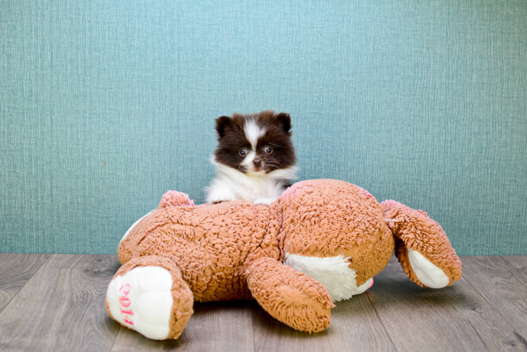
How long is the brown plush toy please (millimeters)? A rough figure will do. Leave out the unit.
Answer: 450
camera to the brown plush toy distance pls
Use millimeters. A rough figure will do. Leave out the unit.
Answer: 808
